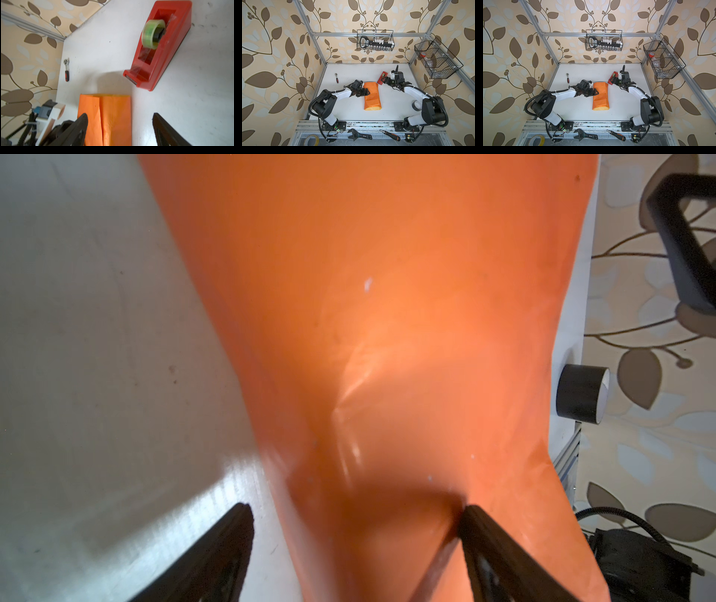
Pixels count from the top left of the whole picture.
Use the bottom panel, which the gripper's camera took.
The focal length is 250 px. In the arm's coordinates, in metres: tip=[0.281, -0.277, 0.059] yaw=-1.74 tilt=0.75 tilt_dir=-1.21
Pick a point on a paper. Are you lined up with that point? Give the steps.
Paper: pixel (387, 309)
Spot straight below the gripper: (297, 472)
Gap right in the picture ≈ -0.016 m (measured parallel to the ground, though from here the point appears right of the landing spot)
Gap up in the picture ≈ 0.068 m
Picture right, in the arm's axes = (cos(yaw), sin(yaw)) = (cos(-1.74), sin(-1.74)) = (-0.168, -0.986)
Picture up, in the arm's axes = (-sin(yaw), cos(yaw)) = (0.986, -0.168)
Move = gap right · picture right + gap up · picture up = -0.016 · (-0.168, -0.986) + 0.068 · (0.986, -0.168) = (0.070, 0.004) m
Goal = tip + move = (0.281, -0.277) + (0.070, 0.004) = (0.351, -0.273) m
Length of the move = √(0.070² + 0.004²) = 0.070 m
Lined up (within 0.02 m)? 0.070 ≥ 0.02, so no
